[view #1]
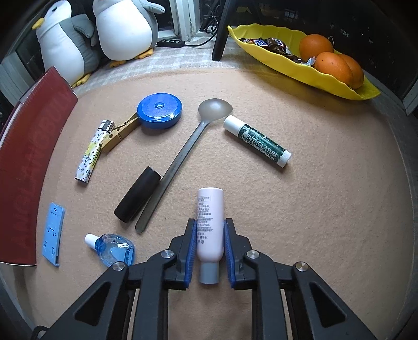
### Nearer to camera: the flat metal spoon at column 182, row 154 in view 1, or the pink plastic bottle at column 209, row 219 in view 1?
The pink plastic bottle.

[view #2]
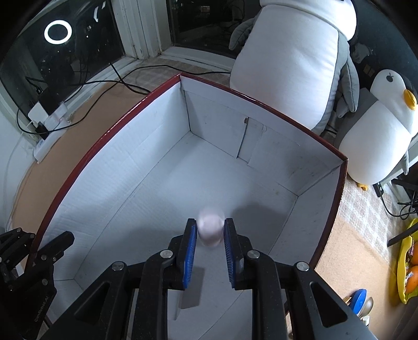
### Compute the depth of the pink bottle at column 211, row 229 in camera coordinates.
About 4.6 inches.

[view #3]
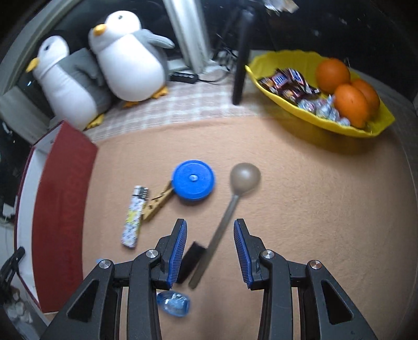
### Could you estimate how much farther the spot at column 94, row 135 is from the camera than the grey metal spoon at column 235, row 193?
About 3.9 inches.

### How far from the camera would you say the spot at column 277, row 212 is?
About 6.7 inches.

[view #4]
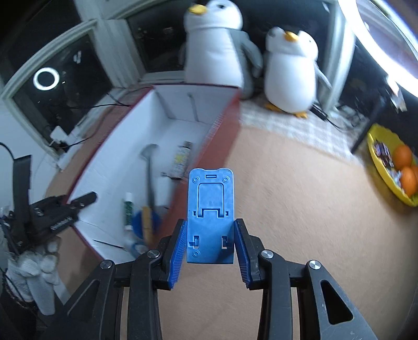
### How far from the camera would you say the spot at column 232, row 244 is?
About 4.4 inches.

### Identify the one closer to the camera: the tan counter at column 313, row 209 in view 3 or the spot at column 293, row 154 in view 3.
The tan counter at column 313, row 209 in view 3.

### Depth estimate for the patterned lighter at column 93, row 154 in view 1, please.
About 5.8 inches.

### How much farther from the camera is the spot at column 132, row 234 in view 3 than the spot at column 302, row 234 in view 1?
2.3 inches.

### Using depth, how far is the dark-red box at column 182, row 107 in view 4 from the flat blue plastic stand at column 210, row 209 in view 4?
About 10.9 inches.

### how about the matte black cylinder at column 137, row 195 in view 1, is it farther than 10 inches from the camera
No.

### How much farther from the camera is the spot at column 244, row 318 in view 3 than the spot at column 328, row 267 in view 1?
1.0 inches.

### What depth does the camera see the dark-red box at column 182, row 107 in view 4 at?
About 12.6 inches.

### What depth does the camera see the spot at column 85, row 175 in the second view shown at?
About 4.4 inches.

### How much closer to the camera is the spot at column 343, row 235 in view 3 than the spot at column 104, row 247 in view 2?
1.0 inches.

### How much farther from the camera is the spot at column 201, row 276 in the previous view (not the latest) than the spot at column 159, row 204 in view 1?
0.9 inches.

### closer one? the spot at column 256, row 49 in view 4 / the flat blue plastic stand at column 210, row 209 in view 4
The flat blue plastic stand at column 210, row 209 in view 4.

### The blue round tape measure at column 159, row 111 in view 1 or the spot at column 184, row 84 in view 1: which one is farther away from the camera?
The spot at column 184, row 84 in view 1.

